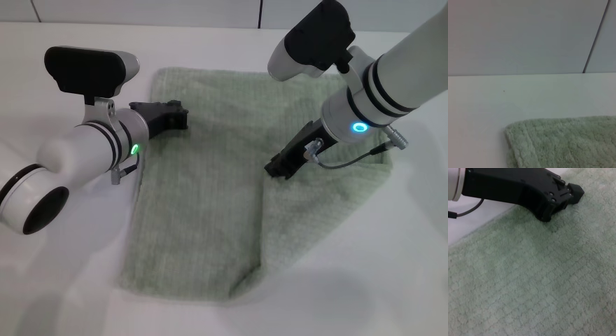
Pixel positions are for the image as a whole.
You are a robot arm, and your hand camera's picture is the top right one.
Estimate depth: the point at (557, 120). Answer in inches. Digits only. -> 9.3
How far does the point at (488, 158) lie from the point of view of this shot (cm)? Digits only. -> 19.7
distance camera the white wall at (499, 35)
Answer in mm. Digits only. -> 289
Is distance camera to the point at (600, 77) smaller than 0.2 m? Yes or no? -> No
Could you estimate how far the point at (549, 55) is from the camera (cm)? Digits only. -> 32.9
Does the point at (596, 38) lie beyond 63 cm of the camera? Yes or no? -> No
